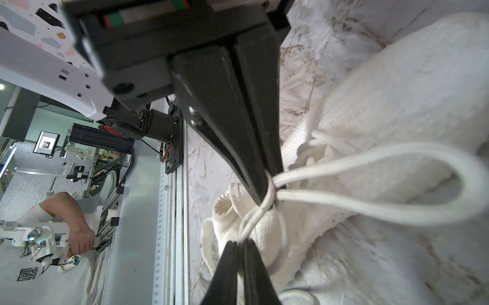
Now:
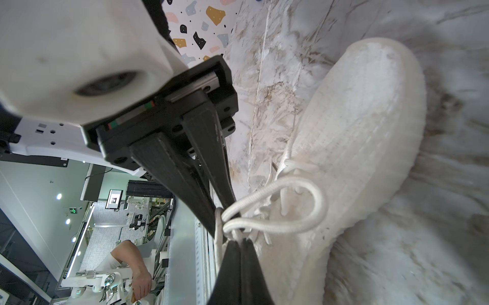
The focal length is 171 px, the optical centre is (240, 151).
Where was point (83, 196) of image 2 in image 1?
[1, 131]
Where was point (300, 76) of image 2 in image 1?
[328, 43]
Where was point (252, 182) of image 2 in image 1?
hidden
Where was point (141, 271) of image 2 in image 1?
[80, 227]
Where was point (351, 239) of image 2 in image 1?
[361, 224]
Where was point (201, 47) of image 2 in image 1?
out of view
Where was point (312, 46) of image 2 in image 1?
[350, 11]
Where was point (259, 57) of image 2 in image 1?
hidden
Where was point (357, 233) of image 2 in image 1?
[369, 220]
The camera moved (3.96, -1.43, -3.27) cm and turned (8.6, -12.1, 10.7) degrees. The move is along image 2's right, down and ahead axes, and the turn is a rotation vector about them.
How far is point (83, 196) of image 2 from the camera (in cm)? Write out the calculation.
Match in image 1: (1, 131)
Lens distortion: small
With the camera's turn undone = (1, 131) rotated by (-8.6, 12.1, -10.7) degrees = (85, 191)
Shift in y = 191 - 196 = -5 px, too small to triangulate
Estimated depth ~ 78.2 cm
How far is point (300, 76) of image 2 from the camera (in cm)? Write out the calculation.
Match in image 1: (328, 43)
Lens distortion: small, but non-square pixels can throw off triangulation
Estimated depth ~ 20.9 cm
